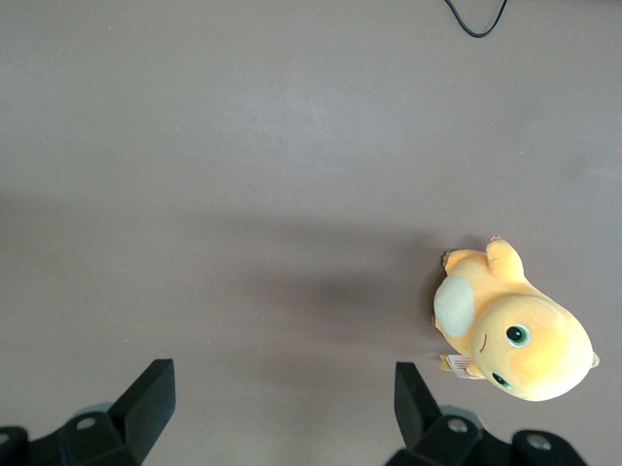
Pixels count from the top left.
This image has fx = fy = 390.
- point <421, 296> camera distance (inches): 23.6
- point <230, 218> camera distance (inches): 22.5
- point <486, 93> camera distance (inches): 21.3
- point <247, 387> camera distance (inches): 24.7
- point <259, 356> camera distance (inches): 24.3
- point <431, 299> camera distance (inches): 23.6
